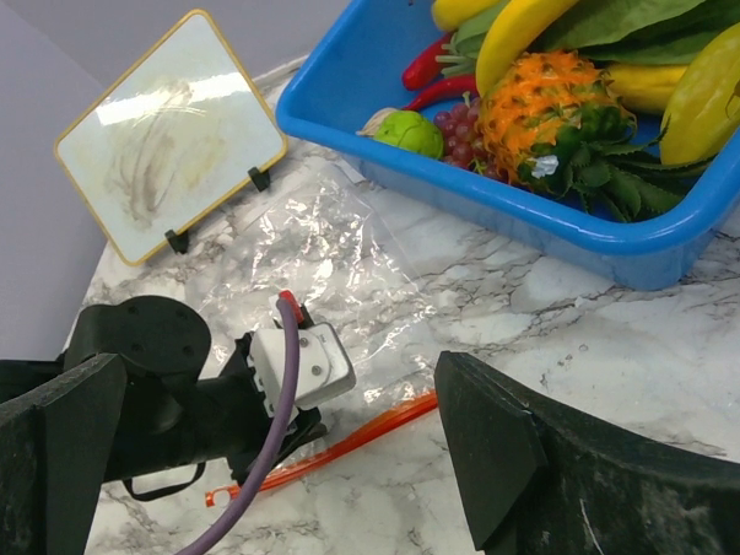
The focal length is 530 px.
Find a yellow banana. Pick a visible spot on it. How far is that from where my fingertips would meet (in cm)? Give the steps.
Where the fingertips would meet: at (280, 364), depth ≈ 14.9 cm
Yellow banana: at (642, 85), depth ≈ 38.6 cm
Forward = object depth - fingertip depth = 38.6 - 14.9 = 23.7 cm
Right of the fingertips ≈ 25.5 cm
Down from the fingertips ≈ -17.5 cm
Total distance = √(forward² + right² + down²) = √(23.7² + 25.5² + (-17.5)²) = 39.0 cm
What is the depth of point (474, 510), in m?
0.120
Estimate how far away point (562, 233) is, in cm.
29.6
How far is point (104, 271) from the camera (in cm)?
85.3
